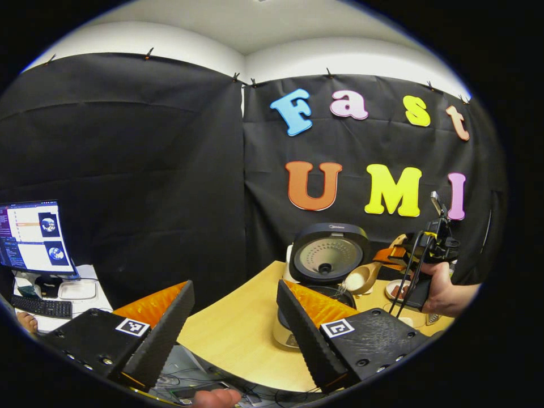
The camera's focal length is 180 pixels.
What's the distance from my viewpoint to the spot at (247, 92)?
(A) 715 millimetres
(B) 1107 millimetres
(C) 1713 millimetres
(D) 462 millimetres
(B)
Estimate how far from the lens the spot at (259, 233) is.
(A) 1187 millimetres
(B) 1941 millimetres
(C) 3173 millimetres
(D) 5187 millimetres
(A)
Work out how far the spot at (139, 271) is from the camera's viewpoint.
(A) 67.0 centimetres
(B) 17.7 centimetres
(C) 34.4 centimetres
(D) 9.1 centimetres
(A)
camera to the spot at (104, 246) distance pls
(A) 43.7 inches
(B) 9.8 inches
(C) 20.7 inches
(C)
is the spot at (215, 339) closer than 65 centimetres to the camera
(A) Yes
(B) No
(A)
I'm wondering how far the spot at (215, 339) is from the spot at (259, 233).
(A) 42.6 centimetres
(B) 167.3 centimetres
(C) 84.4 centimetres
(C)
